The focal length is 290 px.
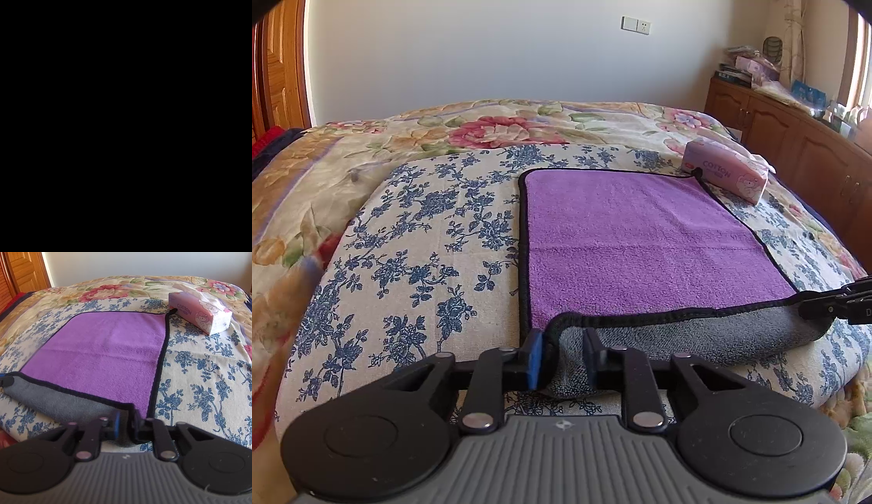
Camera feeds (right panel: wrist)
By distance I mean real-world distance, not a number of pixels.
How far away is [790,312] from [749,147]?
152.7 cm

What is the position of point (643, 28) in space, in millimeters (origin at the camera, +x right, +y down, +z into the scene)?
(447, -1378, 1178)

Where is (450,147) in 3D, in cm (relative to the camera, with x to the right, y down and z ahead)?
(-23.0, -24.4, 51.2)

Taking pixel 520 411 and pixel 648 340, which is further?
pixel 648 340

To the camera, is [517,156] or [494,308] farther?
[517,156]

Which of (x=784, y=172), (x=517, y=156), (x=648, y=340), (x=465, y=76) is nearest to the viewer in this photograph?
(x=648, y=340)

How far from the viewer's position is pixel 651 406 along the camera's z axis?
0.212 feet

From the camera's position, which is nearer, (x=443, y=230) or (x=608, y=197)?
(x=443, y=230)

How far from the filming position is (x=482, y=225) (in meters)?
0.285

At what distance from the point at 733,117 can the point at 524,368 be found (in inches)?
73.29

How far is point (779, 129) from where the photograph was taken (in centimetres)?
102.2

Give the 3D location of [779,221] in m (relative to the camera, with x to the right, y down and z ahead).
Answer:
(0.362, -0.079, 0.385)

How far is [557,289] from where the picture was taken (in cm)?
22.3

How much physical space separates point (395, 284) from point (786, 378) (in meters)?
0.337

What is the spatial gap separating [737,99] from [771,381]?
1756 mm

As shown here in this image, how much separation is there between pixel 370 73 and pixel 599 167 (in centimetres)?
160.0

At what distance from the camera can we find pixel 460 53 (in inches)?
44.73

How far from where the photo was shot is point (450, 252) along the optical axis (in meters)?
0.250

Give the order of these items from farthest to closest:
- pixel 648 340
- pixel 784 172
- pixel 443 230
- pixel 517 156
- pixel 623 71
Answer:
1. pixel 623 71
2. pixel 784 172
3. pixel 517 156
4. pixel 443 230
5. pixel 648 340

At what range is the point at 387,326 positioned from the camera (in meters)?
0.182

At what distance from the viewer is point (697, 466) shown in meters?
0.042

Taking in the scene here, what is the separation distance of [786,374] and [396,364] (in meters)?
0.297

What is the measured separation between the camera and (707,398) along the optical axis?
6.5 centimetres
